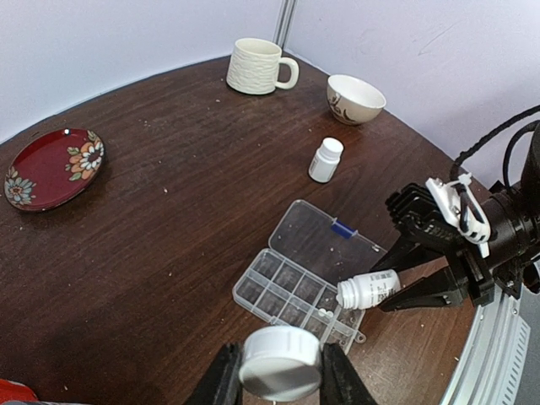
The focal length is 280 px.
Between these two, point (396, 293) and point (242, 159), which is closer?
point (396, 293)

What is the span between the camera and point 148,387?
0.200 m

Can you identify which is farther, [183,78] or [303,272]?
[183,78]

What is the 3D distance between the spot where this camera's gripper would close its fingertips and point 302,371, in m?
0.015

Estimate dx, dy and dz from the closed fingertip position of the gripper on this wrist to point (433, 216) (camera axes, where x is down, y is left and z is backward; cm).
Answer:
(-5.0, -9.3, -6.1)

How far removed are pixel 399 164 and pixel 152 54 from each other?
21.11 inches

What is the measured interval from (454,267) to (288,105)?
42.3 centimetres

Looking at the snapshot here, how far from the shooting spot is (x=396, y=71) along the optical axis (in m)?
0.592

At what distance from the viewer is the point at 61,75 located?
363 mm

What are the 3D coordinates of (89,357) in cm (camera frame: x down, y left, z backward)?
(13.6, 17.4, -20.0)

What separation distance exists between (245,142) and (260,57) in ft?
0.558

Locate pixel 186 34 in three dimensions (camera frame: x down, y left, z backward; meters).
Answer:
(-0.385, 0.200, -0.516)

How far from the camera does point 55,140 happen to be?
32.8 cm

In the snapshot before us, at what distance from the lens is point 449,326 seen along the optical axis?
0.296m

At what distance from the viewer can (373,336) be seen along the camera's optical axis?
27.4 cm

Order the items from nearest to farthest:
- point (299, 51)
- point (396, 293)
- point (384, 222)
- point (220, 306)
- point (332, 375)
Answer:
1. point (332, 375)
2. point (396, 293)
3. point (220, 306)
4. point (384, 222)
5. point (299, 51)

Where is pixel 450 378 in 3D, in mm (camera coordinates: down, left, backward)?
(197, -204, -252)

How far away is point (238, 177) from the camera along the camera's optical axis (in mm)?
372

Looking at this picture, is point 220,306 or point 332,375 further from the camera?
point 220,306

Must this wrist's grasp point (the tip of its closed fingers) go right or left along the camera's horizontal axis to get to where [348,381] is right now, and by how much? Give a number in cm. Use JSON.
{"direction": "right", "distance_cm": 1.8}

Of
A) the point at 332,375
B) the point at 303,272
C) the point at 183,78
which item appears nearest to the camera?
the point at 332,375

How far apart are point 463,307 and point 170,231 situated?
1.279ft

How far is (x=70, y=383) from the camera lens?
179 millimetres

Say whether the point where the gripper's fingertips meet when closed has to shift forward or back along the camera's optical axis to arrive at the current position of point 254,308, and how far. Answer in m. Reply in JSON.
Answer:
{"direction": "forward", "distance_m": 0.163}

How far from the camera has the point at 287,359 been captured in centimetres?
7.8

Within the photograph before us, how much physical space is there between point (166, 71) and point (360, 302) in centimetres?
59.3

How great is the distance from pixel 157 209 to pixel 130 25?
38.3 cm
